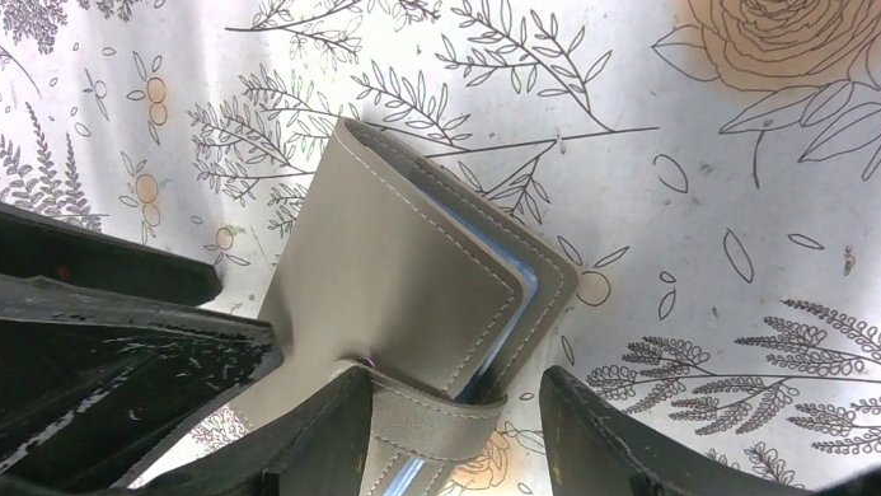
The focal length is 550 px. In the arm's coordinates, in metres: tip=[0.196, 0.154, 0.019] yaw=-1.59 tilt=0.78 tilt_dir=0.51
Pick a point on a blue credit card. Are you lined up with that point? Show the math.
Blue credit card: at (413, 467)
Going straight down, the gripper lands at: (454, 378)
Error right in the image ≈ -0.014 m
Error up in the image ≈ -0.029 m
Image right, in the arm's axes = (cos(yaw), sin(yaw)) = (cos(-1.59), sin(-1.59)) = (-0.019, -1.000)
Image up, in the arm's axes = (-sin(yaw), cos(yaw)) = (1.000, -0.019)
Move = error right · image right + error up · image up = -0.014 · (-0.019, -1.000) + (-0.029) · (1.000, -0.019) = (-0.029, 0.015) m
Target = tip + move = (0.196, 0.154) + (-0.029, 0.015) = (0.167, 0.169) m
Distance to move = √((-0.029)² + 0.015²) = 0.033 m
Lined up (within 0.02 m)? 0.033 ≥ 0.02, so no
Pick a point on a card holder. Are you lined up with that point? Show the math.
Card holder: at (402, 298)
Going straight down, the gripper lands at: (454, 378)
Error right in the image ≈ -0.011 m
Error up in the image ≈ 0.023 m
Image right, in the arm's axes = (cos(yaw), sin(yaw)) = (cos(-1.59), sin(-1.59)) = (-0.019, -1.000)
Image up, in the arm's axes = (-sin(yaw), cos(yaw)) = (1.000, -0.019)
Move = error right · image right + error up · image up = -0.011 · (-0.019, -1.000) + 0.023 · (1.000, -0.019) = (0.023, 0.011) m
Target = tip + move = (0.196, 0.154) + (0.023, 0.011) = (0.219, 0.165) m
Distance to move = √(0.023² + 0.011²) = 0.025 m
Lined up (within 0.02 m)? 0.025 ≥ 0.02, so no
